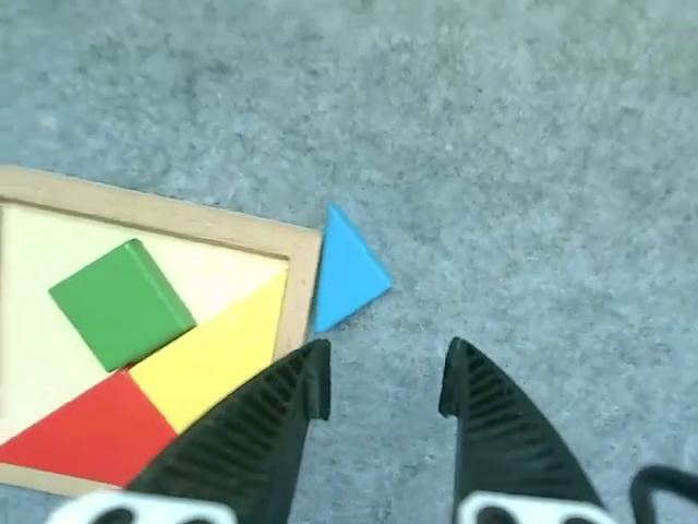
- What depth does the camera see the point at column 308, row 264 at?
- Approx. 16.1 centimetres
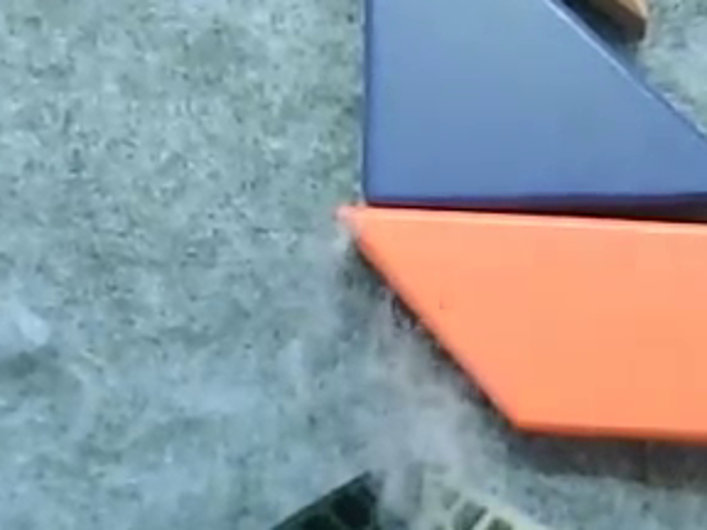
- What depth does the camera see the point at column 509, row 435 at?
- Approx. 13.2 centimetres
